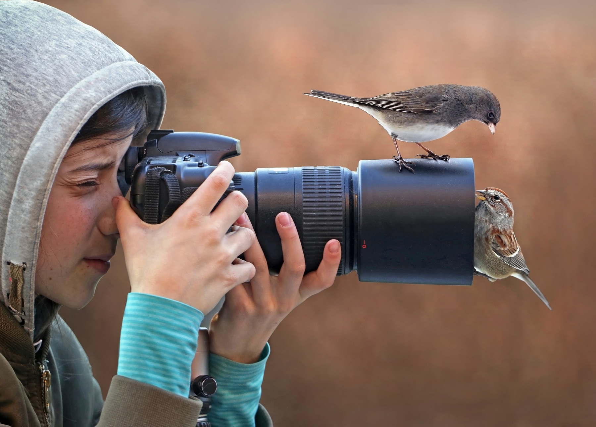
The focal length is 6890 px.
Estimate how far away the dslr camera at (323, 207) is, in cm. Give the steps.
Endpoints: (121, 189), (474, 225)
Actual span ≈ 23.6 cm
Apparent span = sqrt((474 - 121)^2 + (225 - 189)^2) = 355 px
Distance = focal length * actual span / apparent span = 6890 * 23.6 / 355 = 458.0 cm
